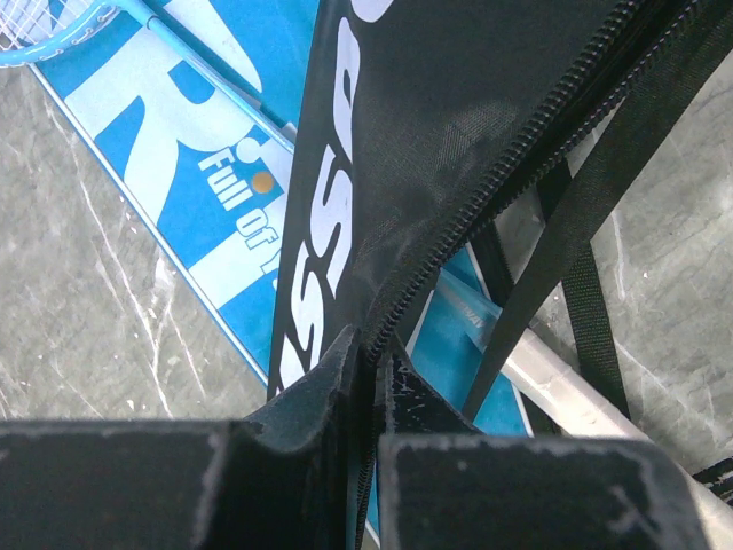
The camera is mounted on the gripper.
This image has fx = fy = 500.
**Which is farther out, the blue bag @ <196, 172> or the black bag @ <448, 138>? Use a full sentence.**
In this photo, of the blue bag @ <196, 172> and the black bag @ <448, 138>, the more distant one is the blue bag.

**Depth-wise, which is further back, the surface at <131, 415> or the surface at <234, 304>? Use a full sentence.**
Out of the surface at <131, 415> and the surface at <234, 304>, the one further from the camera is the surface at <131, 415>.

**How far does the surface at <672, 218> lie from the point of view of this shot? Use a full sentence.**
The surface at <672, 218> has a depth from the camera of 23.3 centimeters.

